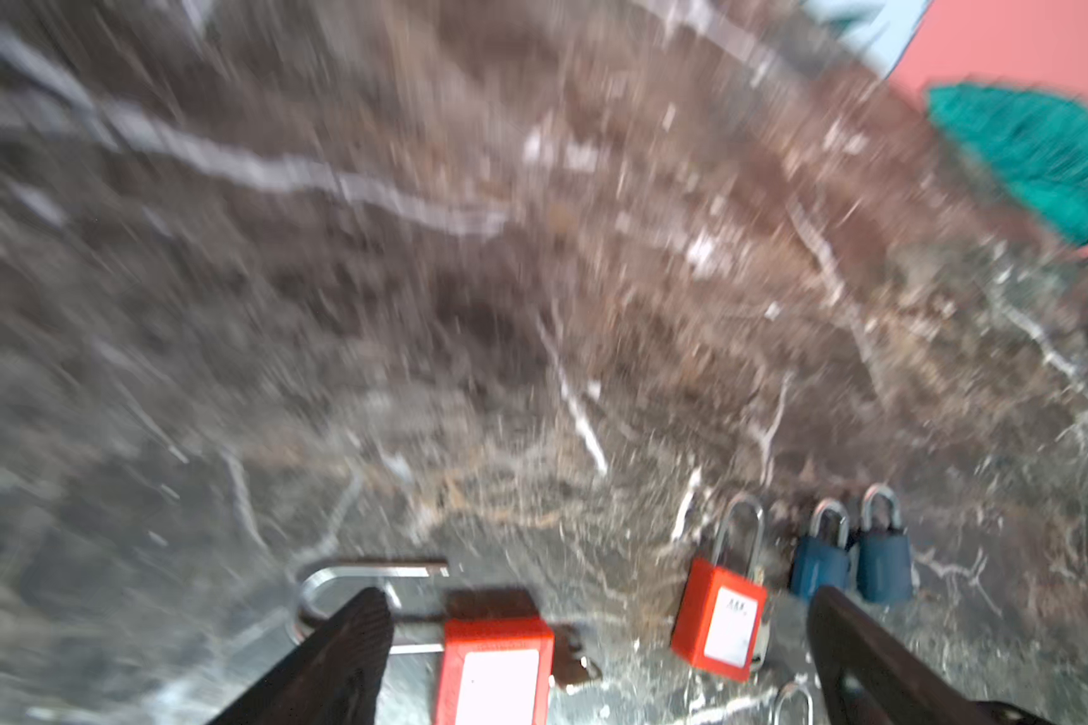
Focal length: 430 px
Prompt: Quick one: depth of the padlock near (714, 636)?
Response: 21.6 centimetres from the camera.

Prompt: Verify: width of the padlock near (714, 636) > 2 centimetres?
Response: yes

